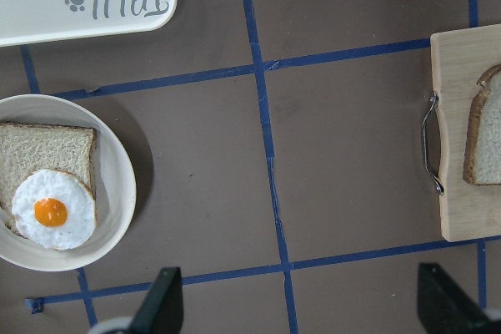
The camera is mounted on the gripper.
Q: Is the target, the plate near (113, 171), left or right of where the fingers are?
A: left
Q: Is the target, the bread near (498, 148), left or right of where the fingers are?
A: right
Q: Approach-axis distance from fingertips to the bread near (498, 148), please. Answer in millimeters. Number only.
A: 261
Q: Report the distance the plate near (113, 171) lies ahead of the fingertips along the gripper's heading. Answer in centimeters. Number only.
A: 27.2
